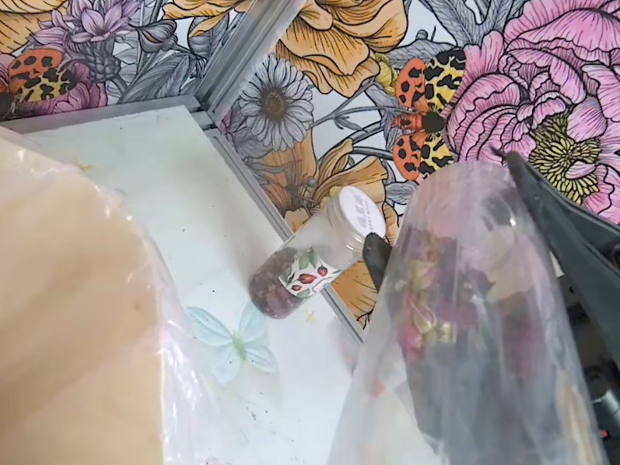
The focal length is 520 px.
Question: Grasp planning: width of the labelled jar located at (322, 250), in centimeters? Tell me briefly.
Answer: That'd be about 6.0 centimetres.

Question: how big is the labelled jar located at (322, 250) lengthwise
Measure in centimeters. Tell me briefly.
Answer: Roughly 17.6 centimetres.

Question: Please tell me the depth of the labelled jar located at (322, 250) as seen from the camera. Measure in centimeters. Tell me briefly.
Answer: Somewhere near 54.3 centimetres.

